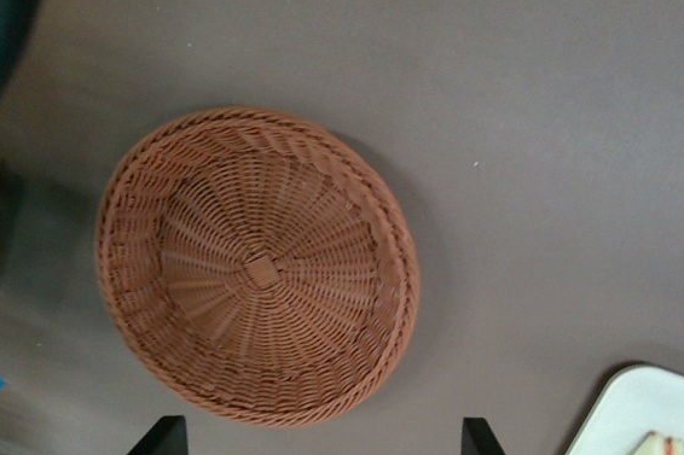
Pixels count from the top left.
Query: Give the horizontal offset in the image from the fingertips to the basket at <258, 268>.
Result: left: 8.6 cm
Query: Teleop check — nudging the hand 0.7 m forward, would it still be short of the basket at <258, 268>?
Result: no
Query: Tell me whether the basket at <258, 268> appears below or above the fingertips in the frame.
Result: above
